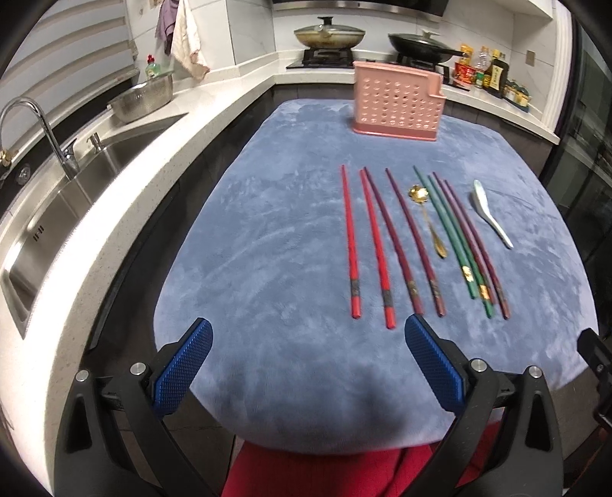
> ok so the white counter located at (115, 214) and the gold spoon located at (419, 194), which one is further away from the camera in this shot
The gold spoon
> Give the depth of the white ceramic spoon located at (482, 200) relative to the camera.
27.7 centimeters
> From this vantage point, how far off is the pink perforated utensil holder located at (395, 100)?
35.5 centimeters
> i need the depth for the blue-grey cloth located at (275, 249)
26.5 centimeters
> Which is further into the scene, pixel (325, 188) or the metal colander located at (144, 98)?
The metal colander located at (144, 98)
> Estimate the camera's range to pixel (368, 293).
22.6 centimeters
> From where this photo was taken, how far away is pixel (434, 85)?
35.1 centimeters
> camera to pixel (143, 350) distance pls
27.2 centimeters
